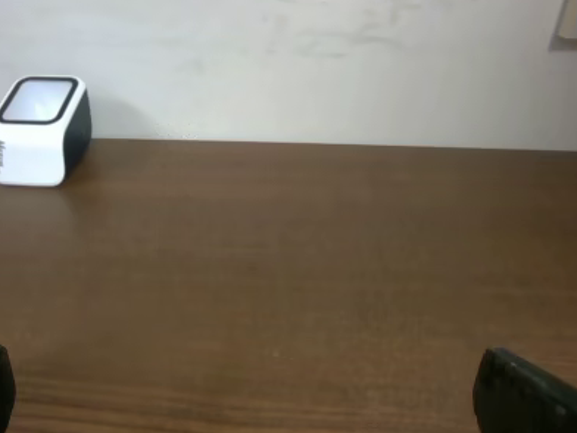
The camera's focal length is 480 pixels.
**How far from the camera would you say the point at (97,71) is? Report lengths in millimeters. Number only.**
574

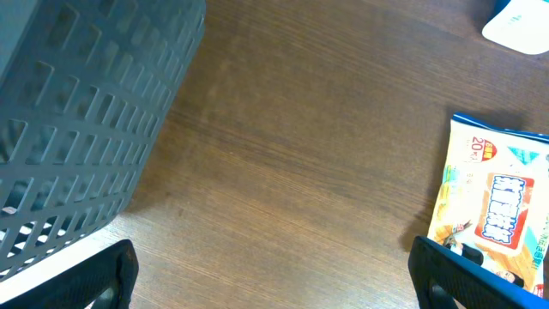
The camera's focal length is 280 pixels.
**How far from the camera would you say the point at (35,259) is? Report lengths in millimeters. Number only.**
227

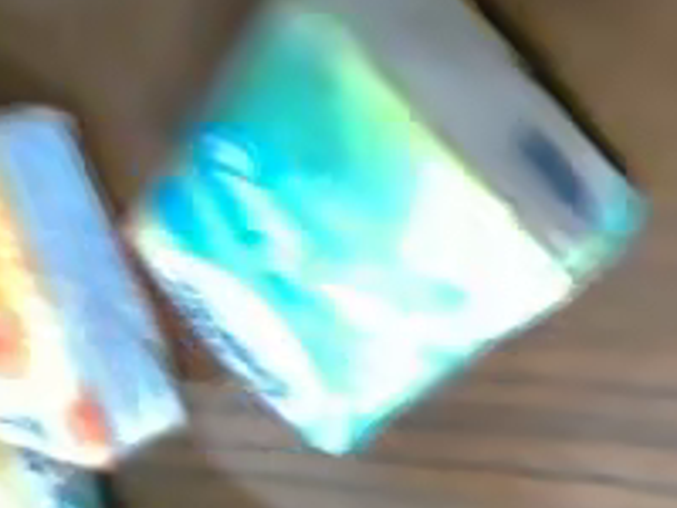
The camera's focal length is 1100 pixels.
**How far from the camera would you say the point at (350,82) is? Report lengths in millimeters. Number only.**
145

